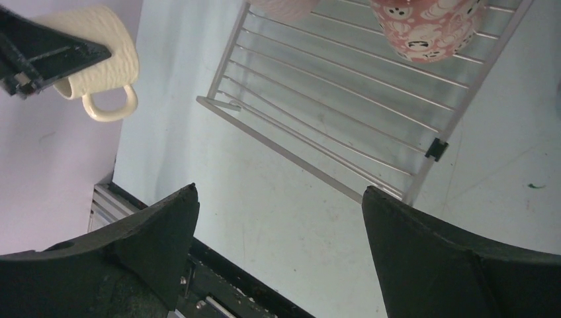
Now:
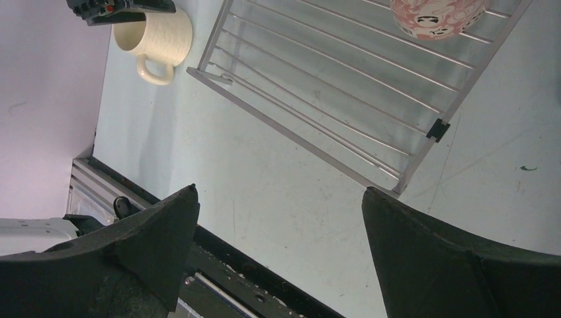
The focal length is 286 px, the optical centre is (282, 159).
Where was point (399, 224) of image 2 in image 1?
on the gripper
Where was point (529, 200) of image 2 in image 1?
[540, 219]
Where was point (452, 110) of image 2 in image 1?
[449, 129]
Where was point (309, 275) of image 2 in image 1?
[318, 299]
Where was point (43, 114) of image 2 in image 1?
[69, 143]
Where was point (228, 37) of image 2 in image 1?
[235, 67]
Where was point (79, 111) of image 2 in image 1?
[100, 140]
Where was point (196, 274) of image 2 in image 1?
[207, 298]
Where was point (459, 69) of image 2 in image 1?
[458, 90]
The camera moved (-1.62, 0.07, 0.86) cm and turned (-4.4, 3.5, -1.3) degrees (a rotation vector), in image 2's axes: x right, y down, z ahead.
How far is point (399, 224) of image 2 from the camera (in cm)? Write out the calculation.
Match in image 1: it moves with the camera, so can't triangulate
Depth by eye ~ 10.3 cm
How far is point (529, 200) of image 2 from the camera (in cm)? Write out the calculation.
Match in image 1: (540, 219)
Lens distortion: small
Without the rotation = (540, 219) rotated by (4.4, -3.5, 1.3) degrees = (506, 199)
Shift in x = 506 - 529 = -23 px
Pixels from centre = 506 - 282 = 224 px
Depth = (focal length * move right - pixels from centre * move ahead) / shift = (286 * (-1.62) - 224 * 0.86) / (-23) = (-463.32 - 192.64) / (-23) = -655.96 / (-23) = 28.5 cm
